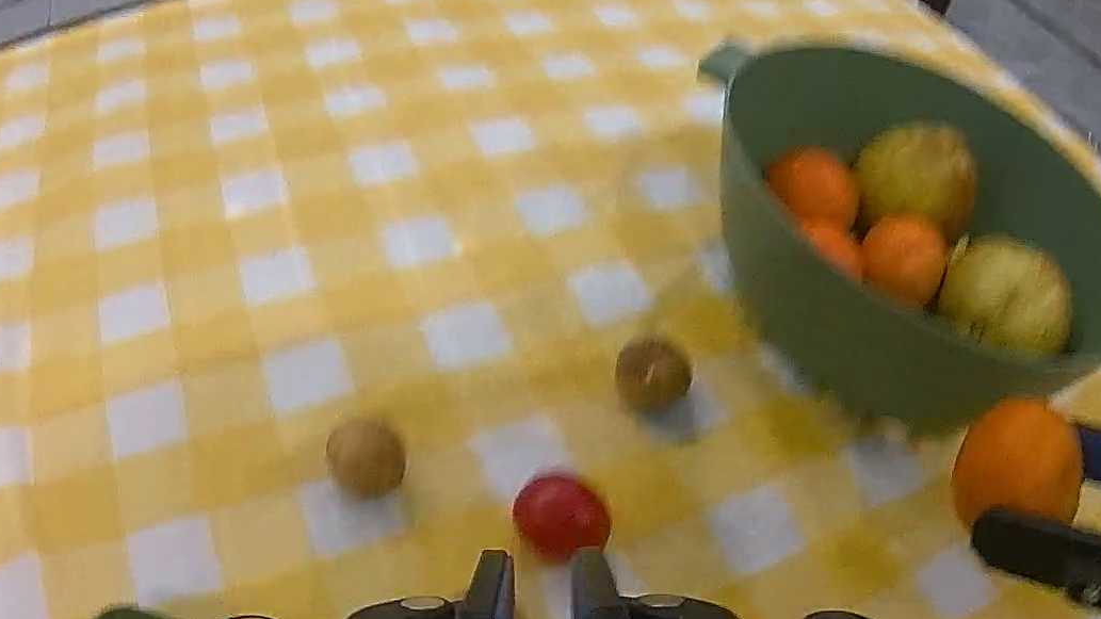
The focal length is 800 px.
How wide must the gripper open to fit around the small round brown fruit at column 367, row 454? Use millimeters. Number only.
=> 25
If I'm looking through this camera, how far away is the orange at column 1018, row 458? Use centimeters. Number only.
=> 18.0
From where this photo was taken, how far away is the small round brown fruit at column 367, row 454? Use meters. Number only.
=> 0.246
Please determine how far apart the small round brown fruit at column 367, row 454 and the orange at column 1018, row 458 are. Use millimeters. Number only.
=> 191
